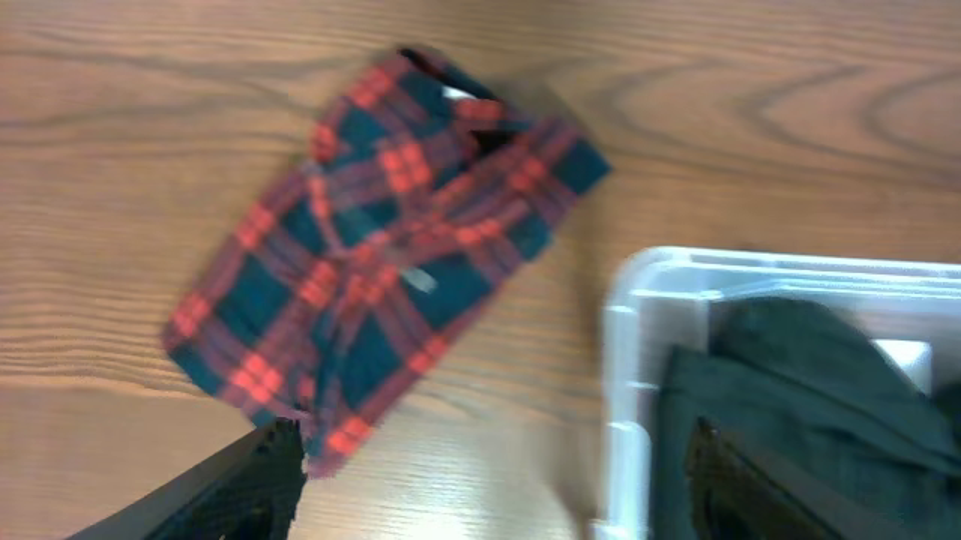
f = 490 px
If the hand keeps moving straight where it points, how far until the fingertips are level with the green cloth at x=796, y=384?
About 19.1 centimetres, forward only.

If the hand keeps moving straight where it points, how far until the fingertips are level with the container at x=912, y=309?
About 23.0 centimetres, forward only.

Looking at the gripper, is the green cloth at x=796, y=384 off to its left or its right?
Right, I think.

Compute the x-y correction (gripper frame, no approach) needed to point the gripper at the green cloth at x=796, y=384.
Move 21.2 centimetres right and 14.2 centimetres down.

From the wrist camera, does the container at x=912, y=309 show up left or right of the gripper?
My answer: right.

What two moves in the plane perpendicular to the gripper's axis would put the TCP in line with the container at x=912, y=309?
It's 30.9 centimetres right and 10.6 centimetres down.

